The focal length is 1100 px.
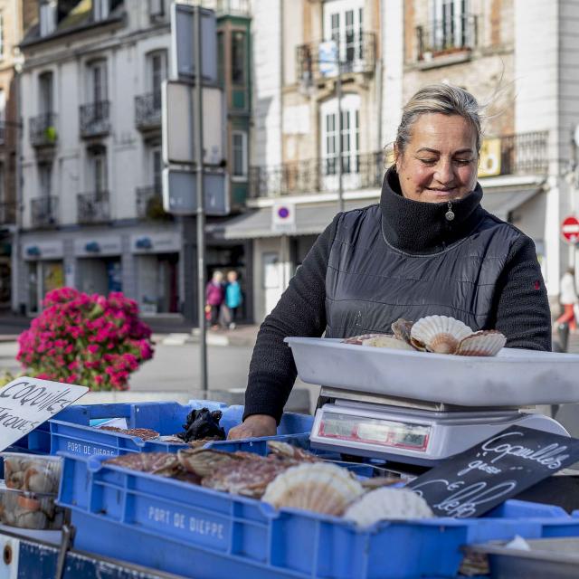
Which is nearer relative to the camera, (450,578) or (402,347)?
(450,578)

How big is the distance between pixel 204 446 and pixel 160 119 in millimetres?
35112

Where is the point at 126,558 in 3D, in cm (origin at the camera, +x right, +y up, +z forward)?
(-33, -55, 226)

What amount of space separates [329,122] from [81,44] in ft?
40.9

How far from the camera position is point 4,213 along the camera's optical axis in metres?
47.0

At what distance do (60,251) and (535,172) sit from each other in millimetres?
21588

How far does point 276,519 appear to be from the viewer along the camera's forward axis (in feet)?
6.07

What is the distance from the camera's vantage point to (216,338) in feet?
87.4

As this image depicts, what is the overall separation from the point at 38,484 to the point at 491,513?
3.40 ft

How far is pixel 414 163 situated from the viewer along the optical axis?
125 inches

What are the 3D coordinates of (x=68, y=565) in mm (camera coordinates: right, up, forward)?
(-465, -581, 2311)

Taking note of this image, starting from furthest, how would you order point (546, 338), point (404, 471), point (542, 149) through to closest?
1. point (542, 149)
2. point (546, 338)
3. point (404, 471)

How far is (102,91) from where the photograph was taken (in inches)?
1622

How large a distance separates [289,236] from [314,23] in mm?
6771

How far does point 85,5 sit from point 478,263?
4322cm

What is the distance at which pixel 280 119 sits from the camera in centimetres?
3534

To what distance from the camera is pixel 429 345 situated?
8.02ft

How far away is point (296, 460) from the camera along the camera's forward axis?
90.5 inches

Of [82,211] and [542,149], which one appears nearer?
[542,149]

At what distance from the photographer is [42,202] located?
44.2 metres

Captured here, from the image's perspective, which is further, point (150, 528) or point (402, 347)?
point (402, 347)

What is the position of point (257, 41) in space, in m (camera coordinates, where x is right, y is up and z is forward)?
(-1.05, 8.12, 35.97)

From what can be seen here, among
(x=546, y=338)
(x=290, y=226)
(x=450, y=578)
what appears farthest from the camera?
(x=290, y=226)
